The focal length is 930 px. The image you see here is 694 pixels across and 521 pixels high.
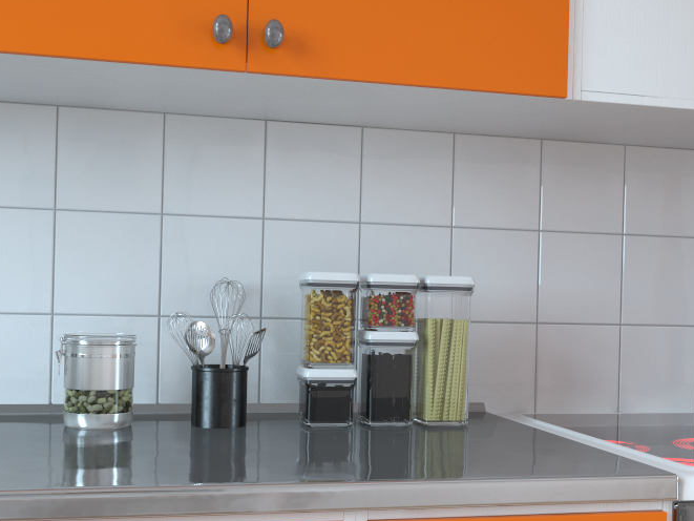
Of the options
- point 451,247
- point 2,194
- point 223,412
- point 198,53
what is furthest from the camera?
point 451,247

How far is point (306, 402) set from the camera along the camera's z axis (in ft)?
5.10

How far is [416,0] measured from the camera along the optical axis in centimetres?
146

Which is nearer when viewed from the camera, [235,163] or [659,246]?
[235,163]

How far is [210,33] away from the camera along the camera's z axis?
1.38 metres

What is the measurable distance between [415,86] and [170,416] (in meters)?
0.71

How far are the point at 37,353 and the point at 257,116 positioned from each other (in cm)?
58

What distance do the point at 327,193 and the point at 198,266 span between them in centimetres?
28

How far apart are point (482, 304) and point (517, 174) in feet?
0.88

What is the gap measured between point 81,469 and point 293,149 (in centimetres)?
82

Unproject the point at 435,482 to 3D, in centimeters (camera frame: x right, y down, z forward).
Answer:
(11, 27, 111)

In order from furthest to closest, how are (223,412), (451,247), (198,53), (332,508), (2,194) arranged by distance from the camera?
(451,247) → (2,194) → (223,412) → (198,53) → (332,508)

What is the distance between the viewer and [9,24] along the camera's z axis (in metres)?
1.32

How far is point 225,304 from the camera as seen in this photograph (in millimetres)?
1728

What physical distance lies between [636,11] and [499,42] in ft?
0.85

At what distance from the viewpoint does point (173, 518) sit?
105cm

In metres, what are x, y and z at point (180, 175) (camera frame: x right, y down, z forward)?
(-0.31, -0.15, 1.72)

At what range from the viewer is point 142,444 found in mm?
1325

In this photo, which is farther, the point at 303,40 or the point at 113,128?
the point at 113,128

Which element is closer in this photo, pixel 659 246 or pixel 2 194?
pixel 2 194

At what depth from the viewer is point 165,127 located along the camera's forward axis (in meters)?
1.72

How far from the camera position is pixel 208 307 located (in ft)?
5.65

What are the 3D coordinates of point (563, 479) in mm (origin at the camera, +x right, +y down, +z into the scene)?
(271, 274, 1151)
